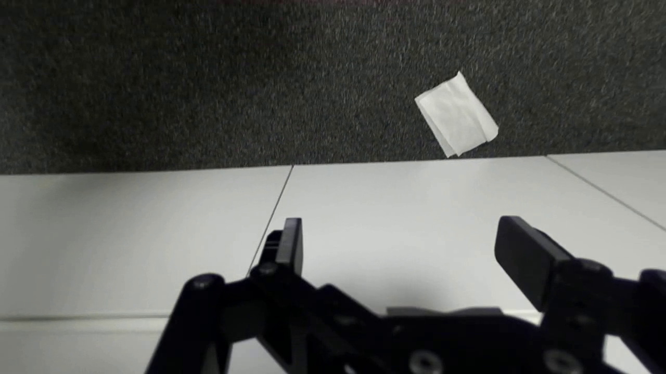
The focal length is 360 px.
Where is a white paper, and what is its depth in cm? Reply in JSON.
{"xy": [461, 122], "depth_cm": 94.5}
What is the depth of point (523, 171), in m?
0.76
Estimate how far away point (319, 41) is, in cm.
90.6
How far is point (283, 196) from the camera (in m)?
0.72
